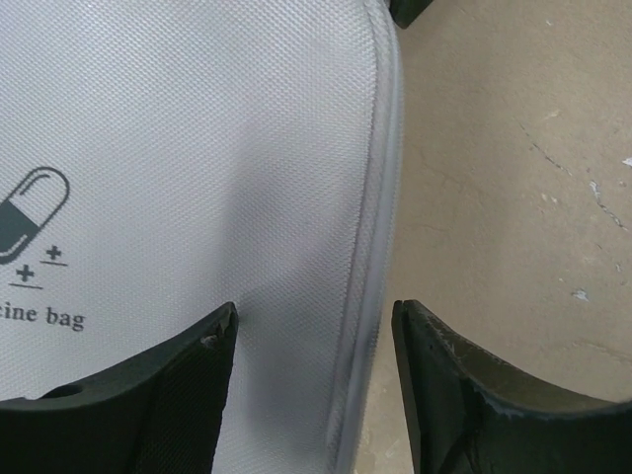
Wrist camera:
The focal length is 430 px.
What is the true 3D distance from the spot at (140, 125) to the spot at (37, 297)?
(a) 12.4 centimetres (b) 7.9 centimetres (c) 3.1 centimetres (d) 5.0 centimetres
b
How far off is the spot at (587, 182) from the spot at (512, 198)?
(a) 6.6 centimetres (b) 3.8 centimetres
b
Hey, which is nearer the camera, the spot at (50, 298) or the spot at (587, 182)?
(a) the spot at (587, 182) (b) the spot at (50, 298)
b
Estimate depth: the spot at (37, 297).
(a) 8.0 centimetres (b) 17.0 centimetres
b
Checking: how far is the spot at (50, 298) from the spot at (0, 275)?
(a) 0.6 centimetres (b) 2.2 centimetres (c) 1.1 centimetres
b
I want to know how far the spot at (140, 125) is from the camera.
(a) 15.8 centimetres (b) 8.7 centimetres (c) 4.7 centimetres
a
